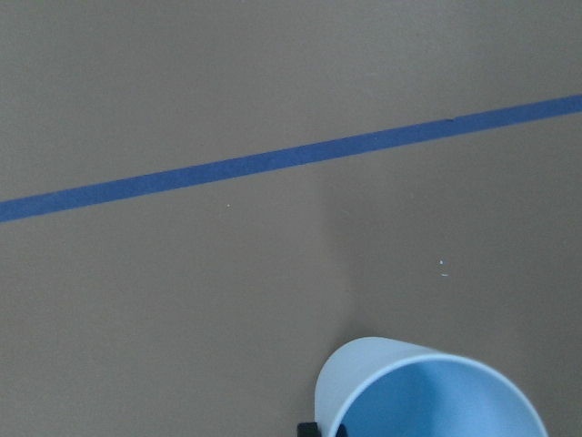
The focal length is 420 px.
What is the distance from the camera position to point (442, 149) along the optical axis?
0.234 m

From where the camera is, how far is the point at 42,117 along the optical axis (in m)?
0.213

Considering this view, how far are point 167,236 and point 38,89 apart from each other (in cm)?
9.9

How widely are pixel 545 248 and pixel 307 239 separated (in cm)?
13.4

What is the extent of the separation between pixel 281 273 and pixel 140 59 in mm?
134

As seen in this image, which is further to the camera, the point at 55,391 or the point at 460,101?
the point at 460,101

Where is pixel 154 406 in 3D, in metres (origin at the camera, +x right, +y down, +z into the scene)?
(-0.068, 0.092, 0.208)

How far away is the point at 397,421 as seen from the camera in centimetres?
21.9

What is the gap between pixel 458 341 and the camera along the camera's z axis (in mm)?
226

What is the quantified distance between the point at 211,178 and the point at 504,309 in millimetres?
173

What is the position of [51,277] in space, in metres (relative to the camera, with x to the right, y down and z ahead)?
(-0.118, 0.028, 0.208)

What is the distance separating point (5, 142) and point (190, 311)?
12.6cm

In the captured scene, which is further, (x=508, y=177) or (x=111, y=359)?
(x=508, y=177)

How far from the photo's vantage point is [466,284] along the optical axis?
22.9cm

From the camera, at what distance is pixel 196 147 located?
0.722 ft

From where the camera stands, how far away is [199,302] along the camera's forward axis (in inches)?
8.43

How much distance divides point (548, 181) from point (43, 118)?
10.79 inches

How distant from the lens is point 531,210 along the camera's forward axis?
0.774 ft

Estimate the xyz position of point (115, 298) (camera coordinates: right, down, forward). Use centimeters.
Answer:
(-8.8, 3.9, 21.0)

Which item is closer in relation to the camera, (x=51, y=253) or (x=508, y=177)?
(x=51, y=253)

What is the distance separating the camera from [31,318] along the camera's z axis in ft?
0.674
